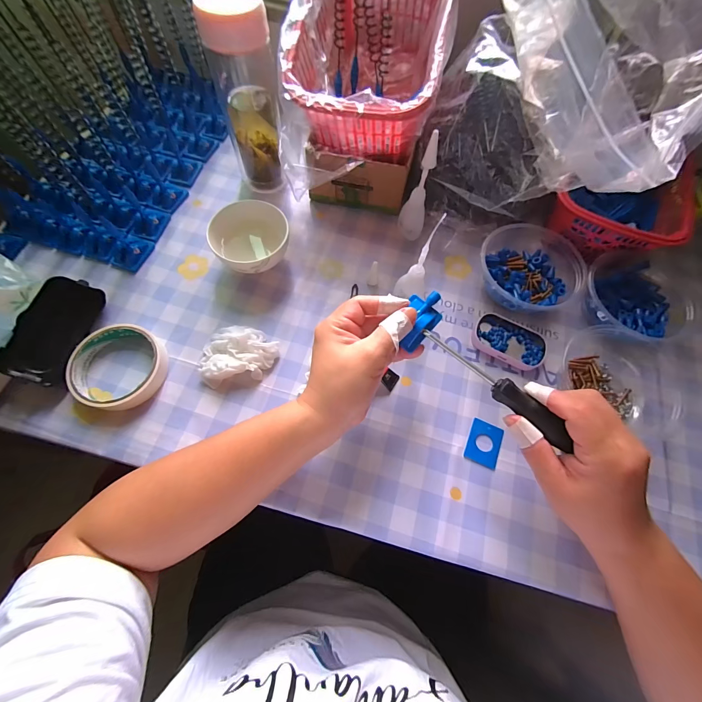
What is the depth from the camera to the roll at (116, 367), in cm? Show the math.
Edges: (65, 368), (167, 368)
True size across the view ≈ 10.5 cm
Apparent size = 167 - 65 = 102 px
Focal length ≈ 320 px
Distance from the camera = focal length · true size / apparent size = 320 · 10.5 / 102 = 32.9 cm
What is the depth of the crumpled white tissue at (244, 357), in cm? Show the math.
Edges: (201, 357), (279, 357)
True size across the view ≈ 8.3 cm
Apparent size = 279 - 201 = 78 px
Distance from the camera = focal length · true size / apparent size = 320 · 8.3 / 78 = 34.1 cm
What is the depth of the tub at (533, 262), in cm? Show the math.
Edges: (481, 267), (586, 267)
True size across the view ≈ 12.6 cm
Apparent size = 586 - 481 = 105 px
Distance from the camera = focal length · true size / apparent size = 320 · 12.6 / 105 = 38.4 cm
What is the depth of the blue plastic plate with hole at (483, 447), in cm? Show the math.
Edges: (490, 423), (478, 465)
True size across the view ≈ 4.4 cm
Apparent size = √((490 - 478)² + (465 - 423)²) = 44 px
Distance from the camera = focal length · true size / apparent size = 320 · 4.4 / 44 = 32.0 cm
